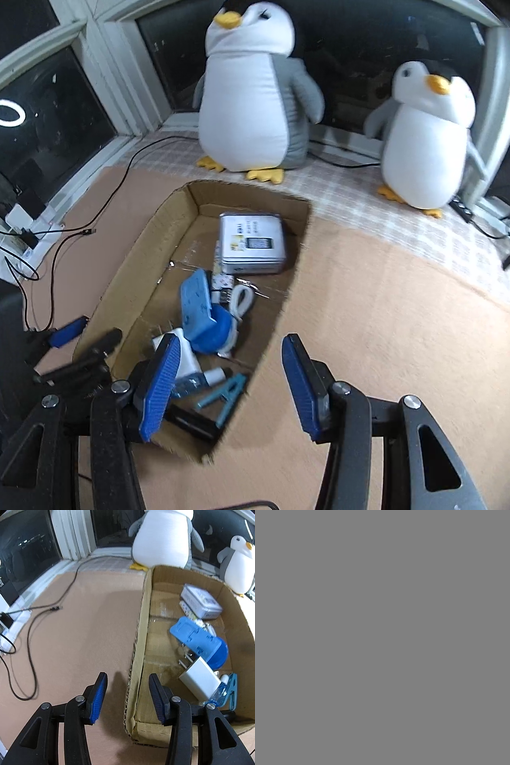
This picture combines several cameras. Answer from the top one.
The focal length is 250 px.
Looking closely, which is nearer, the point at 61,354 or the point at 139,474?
the point at 139,474

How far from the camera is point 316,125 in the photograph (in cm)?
40.9

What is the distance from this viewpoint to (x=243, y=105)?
11.48 inches

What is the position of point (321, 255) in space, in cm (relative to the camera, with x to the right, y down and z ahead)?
(7.8, -0.1, 28.7)

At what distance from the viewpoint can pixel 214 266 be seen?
0.276 meters

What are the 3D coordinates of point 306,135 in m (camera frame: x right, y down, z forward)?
(0.082, -0.184, 0.348)

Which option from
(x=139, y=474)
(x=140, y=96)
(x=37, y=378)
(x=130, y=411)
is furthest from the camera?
(x=140, y=96)

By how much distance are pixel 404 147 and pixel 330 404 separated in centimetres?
30.5

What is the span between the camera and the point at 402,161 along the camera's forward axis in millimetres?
264

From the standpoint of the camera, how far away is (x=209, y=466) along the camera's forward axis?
0.562ft

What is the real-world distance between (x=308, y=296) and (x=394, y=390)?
138 millimetres

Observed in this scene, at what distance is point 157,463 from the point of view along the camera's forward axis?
173 millimetres

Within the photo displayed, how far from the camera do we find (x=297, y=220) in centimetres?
27.9

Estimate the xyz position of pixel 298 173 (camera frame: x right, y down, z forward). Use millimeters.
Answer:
(71, -129, 375)

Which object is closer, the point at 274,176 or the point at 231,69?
the point at 231,69

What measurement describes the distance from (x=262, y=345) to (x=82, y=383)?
168mm

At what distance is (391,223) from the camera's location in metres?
0.302

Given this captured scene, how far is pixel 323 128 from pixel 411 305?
33.4 centimetres

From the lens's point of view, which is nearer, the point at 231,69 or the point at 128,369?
the point at 128,369

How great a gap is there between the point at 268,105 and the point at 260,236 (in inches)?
7.23

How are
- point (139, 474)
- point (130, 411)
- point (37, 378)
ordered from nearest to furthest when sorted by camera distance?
point (130, 411) → point (37, 378) → point (139, 474)

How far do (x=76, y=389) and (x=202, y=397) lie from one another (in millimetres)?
120

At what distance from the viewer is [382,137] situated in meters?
0.290
